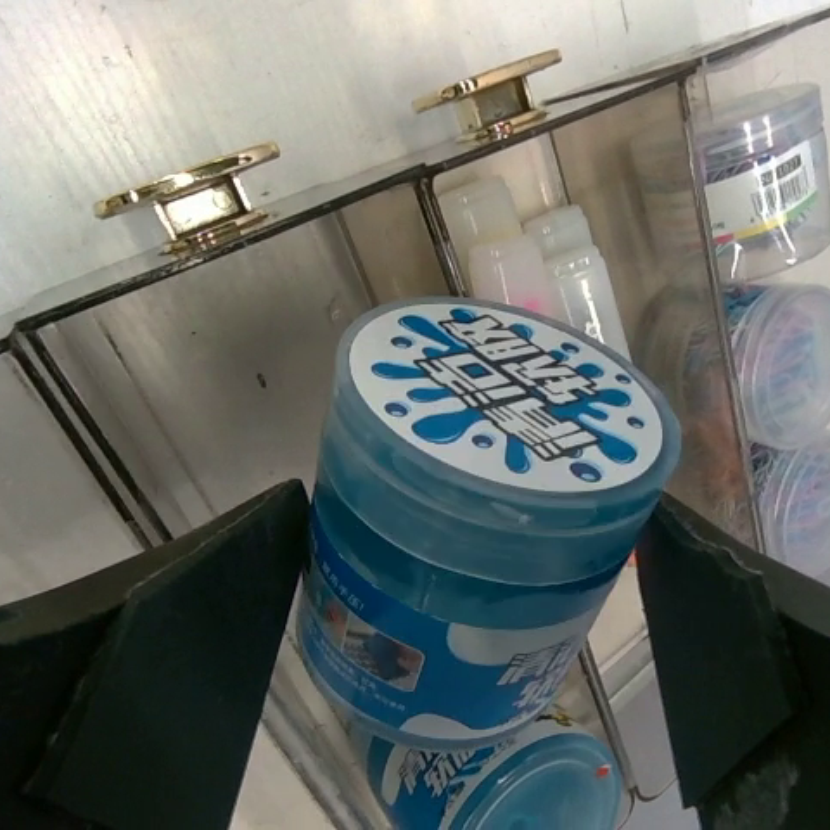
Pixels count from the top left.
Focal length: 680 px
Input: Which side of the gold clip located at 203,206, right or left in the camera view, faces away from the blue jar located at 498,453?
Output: left
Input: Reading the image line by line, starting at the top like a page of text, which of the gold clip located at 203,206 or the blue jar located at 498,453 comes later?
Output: the blue jar
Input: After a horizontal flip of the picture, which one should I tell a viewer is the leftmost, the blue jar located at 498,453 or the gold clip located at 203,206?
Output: the blue jar
